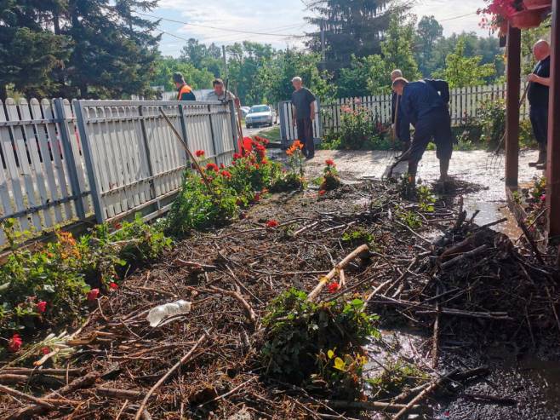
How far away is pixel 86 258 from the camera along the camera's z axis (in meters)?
4.33

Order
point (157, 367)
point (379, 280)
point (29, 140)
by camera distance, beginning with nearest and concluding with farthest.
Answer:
point (157, 367) → point (379, 280) → point (29, 140)

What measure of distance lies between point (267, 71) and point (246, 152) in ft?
52.2

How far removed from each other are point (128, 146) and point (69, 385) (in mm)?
4400

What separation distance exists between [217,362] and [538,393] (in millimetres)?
1948

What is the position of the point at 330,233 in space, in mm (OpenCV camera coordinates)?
(623, 293, 5422)

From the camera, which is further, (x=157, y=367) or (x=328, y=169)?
(x=328, y=169)

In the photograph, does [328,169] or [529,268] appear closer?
[529,268]

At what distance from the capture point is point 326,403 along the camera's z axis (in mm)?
2494

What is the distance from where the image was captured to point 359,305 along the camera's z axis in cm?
277

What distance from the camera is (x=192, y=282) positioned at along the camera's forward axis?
4375 mm

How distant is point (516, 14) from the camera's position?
209 inches

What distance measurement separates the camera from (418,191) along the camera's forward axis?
693cm

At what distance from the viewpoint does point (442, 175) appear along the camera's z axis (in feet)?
26.6

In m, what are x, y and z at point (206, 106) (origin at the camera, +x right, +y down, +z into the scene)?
(-1.55, -2.19, 9.30)

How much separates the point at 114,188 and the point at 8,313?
281cm

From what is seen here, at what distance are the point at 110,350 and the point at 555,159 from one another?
13.2 ft

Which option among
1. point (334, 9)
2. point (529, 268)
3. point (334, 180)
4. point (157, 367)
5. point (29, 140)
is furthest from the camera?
point (334, 9)

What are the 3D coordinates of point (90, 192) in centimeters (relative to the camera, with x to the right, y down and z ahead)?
(-245, -22, 570)

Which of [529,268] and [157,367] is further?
[529,268]

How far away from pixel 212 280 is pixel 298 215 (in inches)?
98.6

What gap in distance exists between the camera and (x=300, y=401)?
8.27ft

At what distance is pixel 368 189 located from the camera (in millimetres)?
7707
